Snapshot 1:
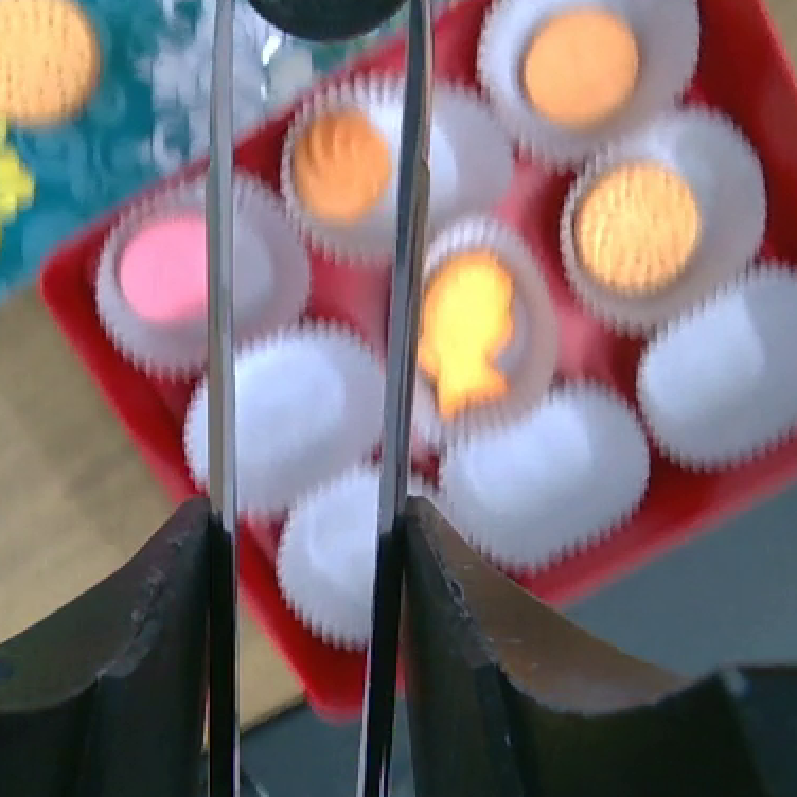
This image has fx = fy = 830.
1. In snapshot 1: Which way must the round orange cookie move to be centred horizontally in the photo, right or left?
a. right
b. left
b
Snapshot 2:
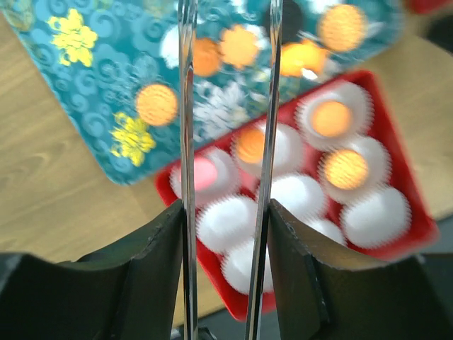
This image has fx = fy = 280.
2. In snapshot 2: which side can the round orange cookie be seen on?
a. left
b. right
a
